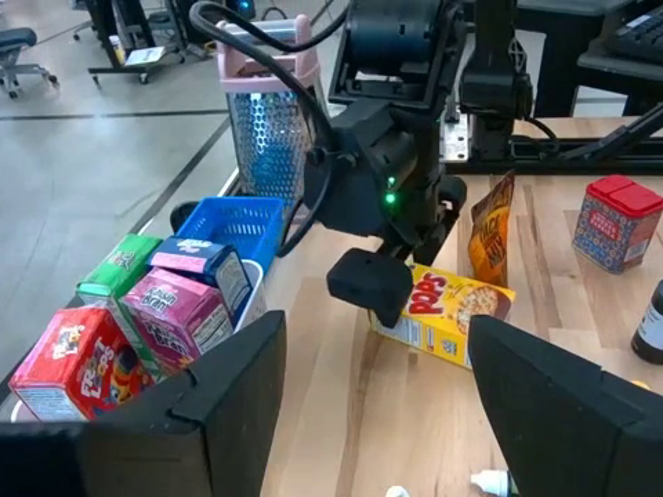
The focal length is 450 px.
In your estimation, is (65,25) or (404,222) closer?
(404,222)

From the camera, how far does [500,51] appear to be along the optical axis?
20.29 inches

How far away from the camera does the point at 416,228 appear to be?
37.1cm

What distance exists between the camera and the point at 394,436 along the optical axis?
369mm

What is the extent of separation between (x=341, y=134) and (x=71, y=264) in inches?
84.44

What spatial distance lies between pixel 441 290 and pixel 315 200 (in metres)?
0.190

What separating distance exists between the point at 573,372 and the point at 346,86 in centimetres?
27.5

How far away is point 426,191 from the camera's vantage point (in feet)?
1.147

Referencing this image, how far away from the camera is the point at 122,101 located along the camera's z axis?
354.3cm

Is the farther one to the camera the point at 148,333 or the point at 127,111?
the point at 127,111

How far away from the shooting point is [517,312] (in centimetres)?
45.0

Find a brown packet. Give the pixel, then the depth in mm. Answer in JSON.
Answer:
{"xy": [491, 238], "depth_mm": 441}

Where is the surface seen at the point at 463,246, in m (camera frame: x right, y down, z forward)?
(0.159, -0.003, 0.536)

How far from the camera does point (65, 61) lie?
4.455 metres

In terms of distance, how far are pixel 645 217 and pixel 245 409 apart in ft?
1.583

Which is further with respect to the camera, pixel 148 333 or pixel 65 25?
pixel 65 25

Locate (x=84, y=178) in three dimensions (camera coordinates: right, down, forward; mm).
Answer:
(-1455, -412, 2652)

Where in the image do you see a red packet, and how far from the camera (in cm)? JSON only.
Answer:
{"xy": [618, 220], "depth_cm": 44.4}

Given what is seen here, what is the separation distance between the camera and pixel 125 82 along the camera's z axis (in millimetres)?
3880
